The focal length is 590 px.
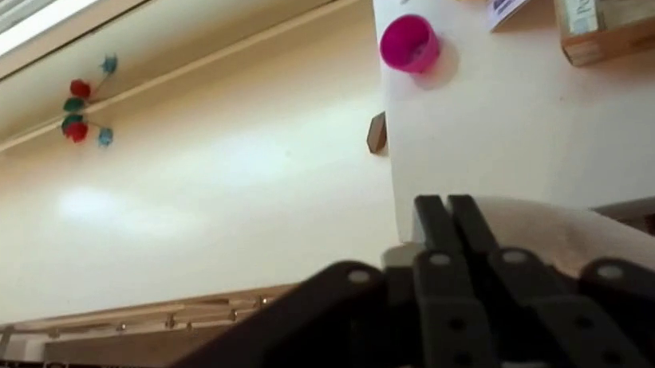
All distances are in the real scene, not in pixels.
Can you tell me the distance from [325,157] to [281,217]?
121mm

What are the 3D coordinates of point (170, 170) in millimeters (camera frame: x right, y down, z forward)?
(-299, -27, 1127)

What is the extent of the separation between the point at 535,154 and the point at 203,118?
2.383 ft

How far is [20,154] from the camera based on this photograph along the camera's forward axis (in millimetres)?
1487

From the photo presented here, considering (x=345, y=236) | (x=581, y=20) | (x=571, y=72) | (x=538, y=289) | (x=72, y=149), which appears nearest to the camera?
(x=538, y=289)

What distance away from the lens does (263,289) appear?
0.946m

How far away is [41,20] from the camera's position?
0.966 metres

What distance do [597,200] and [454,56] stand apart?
7.75 inches

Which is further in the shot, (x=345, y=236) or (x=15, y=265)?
(x=15, y=265)

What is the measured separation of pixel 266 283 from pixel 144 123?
480mm

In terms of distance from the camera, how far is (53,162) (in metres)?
1.386

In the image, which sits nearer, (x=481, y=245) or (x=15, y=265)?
(x=481, y=245)

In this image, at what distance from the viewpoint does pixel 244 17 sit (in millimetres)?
1088

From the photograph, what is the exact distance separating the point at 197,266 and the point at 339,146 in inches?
13.38

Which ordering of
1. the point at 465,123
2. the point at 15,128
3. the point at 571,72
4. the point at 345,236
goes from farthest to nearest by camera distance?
the point at 15,128
the point at 345,236
the point at 465,123
the point at 571,72

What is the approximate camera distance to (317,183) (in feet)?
3.000

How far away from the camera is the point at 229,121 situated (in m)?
1.059

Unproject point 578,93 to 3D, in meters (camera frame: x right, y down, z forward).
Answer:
(0.219, -0.079, 0.501)

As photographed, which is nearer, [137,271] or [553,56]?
[553,56]

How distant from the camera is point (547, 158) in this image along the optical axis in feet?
1.666

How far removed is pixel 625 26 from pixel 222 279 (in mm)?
734

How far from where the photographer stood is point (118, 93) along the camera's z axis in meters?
1.287

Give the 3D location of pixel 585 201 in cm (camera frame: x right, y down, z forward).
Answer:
(21.6, 1.4, 48.5)
